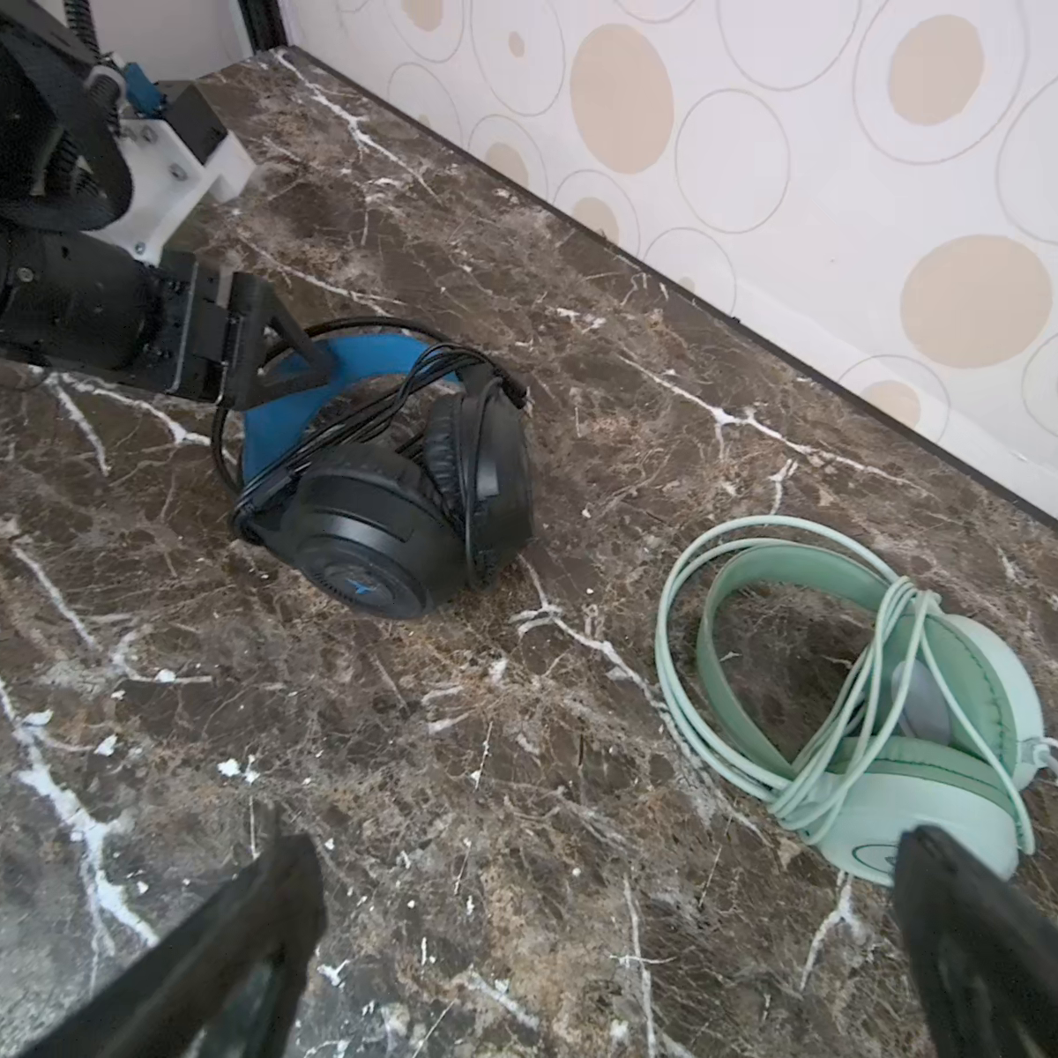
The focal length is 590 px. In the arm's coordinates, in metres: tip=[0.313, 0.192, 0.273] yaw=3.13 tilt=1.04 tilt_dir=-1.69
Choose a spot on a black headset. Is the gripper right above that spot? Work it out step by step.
Black headset: at (398, 512)
Spot straight below the gripper: (521, 904)
Gap right in the picture ≈ -0.076 m
Gap up in the picture ≈ 0.150 m
Picture right, in the arm's axes = (cos(yaw), sin(yaw)) = (cos(3.13), sin(3.13)) = (-1.000, 0.012)
Picture up, in the arm's axes = (-sin(yaw), cos(yaw)) = (-0.012, -1.000)
Move = gap right * picture right + gap up * picture up = -0.076 * (-1.000, 0.012) + 0.150 * (-0.012, -1.000) = (0.074, -0.151) m
New position = tip + move = (0.313, 0.192) + (0.074, -0.151) = (0.387, 0.041) m
Length of the move = sqrt(0.074^2 + (-0.151)^2) = 0.168 m
Lined up (within 0.02 m)? 0.168 >= 0.02, so no
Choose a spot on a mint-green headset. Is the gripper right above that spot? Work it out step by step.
Mint-green headset: at (940, 733)
Spot straight below the gripper: (521, 904)
Gap right in the picture ≈ 0.210 m
Gap up in the picture ≈ 0.069 m
Picture right, in the arm's axes = (cos(yaw), sin(yaw)) = (cos(3.13), sin(3.13)) = (-1.000, 0.012)
Picture up, in the arm's axes = (-sin(yaw), cos(yaw)) = (-0.012, -1.000)
Move = gap right * picture right + gap up * picture up = 0.210 * (-1.000, 0.012) + 0.069 * (-0.012, -1.000) = (-0.211, -0.066) m
New position = tip + move = (0.313, 0.192) + (-0.211, -0.066) = (0.102, 0.126) m
Length of the move = sqrt((-0.211)^2 + (-0.066)^2) = 0.221 m
Lined up (within 0.02 m)? 0.221 >= 0.02, so no
